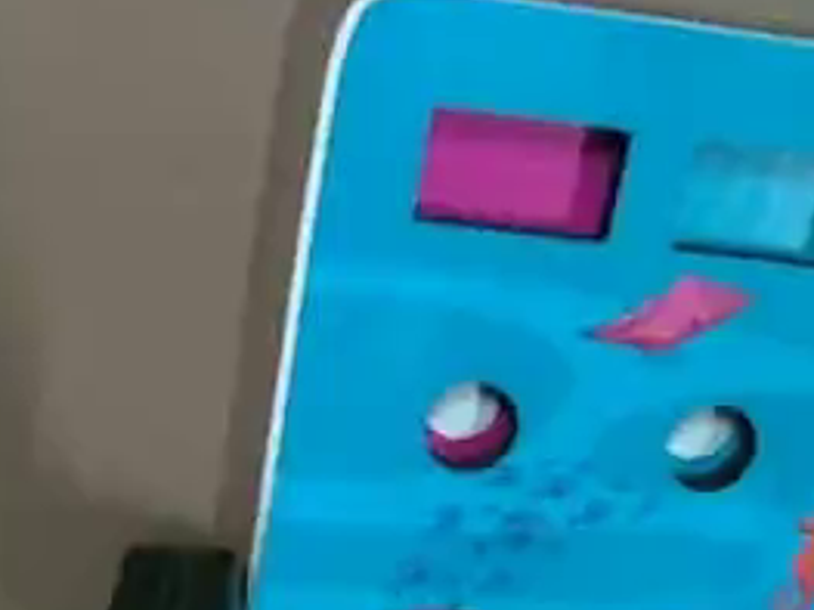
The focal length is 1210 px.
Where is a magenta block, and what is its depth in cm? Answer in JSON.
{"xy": [499, 168], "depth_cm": 14.4}
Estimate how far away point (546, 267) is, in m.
0.15
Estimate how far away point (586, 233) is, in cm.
14.7
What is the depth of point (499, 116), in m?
0.14
